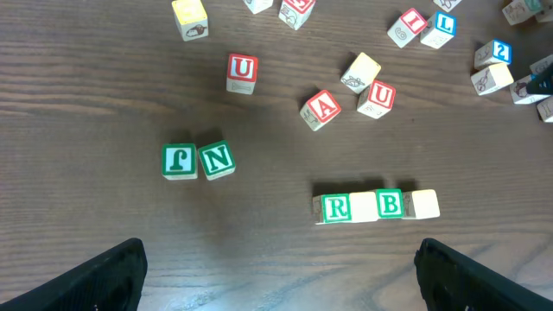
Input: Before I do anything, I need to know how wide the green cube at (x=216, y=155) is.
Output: approx. 2.9 cm
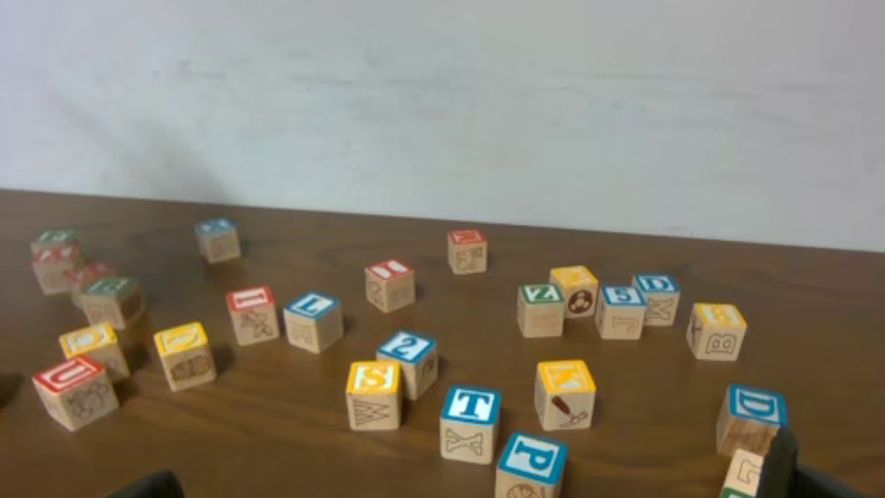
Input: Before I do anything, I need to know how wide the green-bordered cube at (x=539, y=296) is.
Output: approx. 3.4 cm
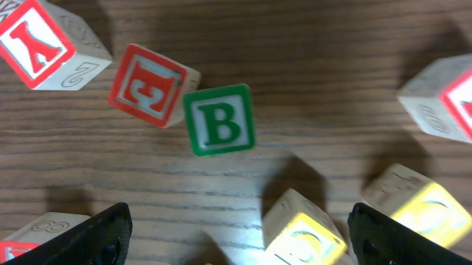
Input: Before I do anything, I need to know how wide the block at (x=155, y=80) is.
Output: approx. 3.1 cm
